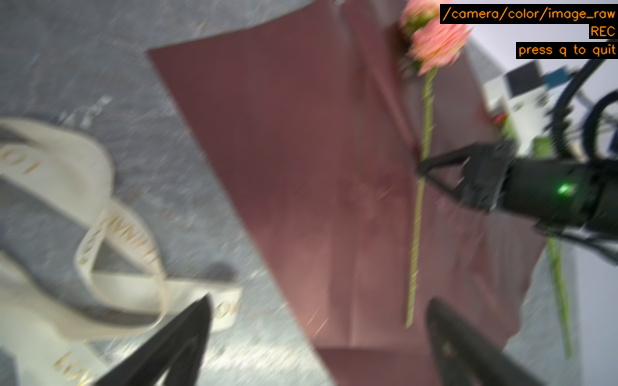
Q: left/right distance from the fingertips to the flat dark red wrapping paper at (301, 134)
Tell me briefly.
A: My estimate is 0.4 inches left.
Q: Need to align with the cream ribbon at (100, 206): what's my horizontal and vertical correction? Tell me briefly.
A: Move the gripper 6.4 inches left and 0.0 inches up.
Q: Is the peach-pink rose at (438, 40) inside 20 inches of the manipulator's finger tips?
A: Yes.
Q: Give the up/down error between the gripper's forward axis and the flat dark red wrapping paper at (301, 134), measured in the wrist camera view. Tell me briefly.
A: Offset is 1.1 inches up.
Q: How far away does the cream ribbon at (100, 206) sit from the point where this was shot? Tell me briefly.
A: 6.6 inches from the camera.
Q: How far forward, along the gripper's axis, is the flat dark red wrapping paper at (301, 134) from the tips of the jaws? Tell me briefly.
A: Estimated 7.7 inches.
